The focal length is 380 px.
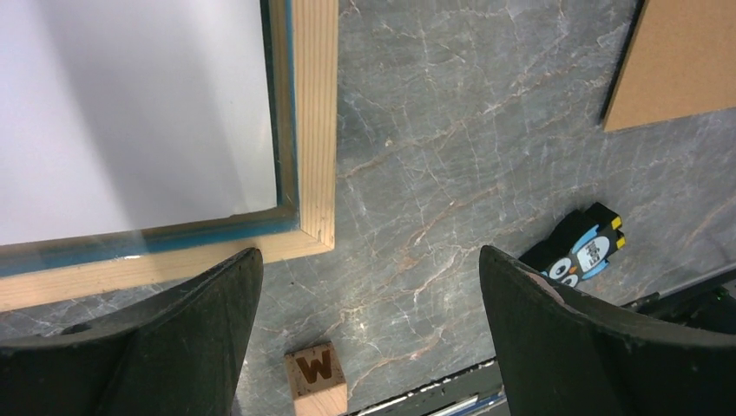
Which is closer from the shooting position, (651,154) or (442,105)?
(442,105)

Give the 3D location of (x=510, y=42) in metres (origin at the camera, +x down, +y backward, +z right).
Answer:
(-0.075, -0.167, 0.061)

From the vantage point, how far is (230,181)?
0.146 meters

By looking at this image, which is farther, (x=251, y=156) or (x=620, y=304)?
(x=620, y=304)

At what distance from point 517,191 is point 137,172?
190mm

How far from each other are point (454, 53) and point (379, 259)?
110 millimetres

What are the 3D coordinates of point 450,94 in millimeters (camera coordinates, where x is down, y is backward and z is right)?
(-52, -170, 35)

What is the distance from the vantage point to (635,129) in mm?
231

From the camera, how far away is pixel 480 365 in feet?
1.034

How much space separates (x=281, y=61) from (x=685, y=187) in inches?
12.52

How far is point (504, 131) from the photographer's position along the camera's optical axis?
0.631 feet

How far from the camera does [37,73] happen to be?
0.111m

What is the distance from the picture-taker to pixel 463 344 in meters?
0.287

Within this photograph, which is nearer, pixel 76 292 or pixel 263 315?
pixel 76 292

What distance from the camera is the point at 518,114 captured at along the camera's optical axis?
0.623ft

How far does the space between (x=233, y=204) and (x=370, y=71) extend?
3.02 inches

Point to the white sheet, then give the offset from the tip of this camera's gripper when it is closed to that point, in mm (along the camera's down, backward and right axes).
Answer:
(131, 113), offset (-51, 24, -80)

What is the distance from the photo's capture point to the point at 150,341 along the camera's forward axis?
0.243 ft
